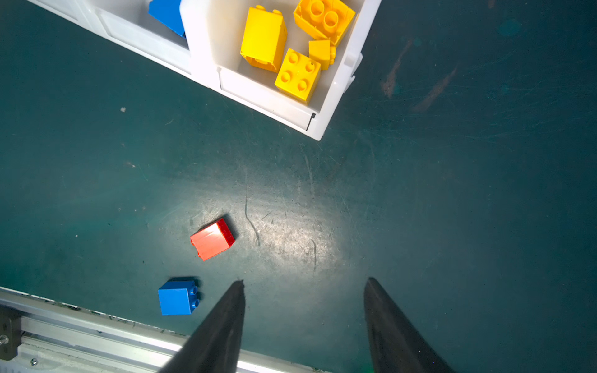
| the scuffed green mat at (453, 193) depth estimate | 23.1 cm |
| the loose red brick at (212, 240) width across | 4.3 cm |
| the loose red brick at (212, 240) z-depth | 24.3 cm |
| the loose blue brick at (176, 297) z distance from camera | 25.3 cm |
